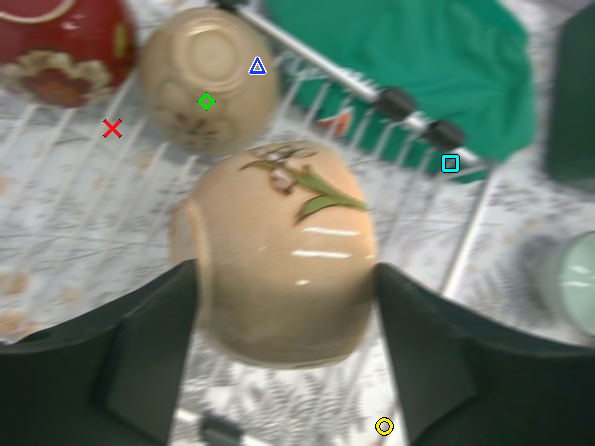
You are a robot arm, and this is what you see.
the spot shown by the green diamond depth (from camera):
0.245 metres.
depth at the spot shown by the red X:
0.320 metres.
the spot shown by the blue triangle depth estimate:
0.255 metres.
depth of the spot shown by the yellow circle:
0.372 metres.
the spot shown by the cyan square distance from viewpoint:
0.351 metres.
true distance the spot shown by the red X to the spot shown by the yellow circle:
0.391 metres.
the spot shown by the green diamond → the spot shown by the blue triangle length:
0.045 metres.
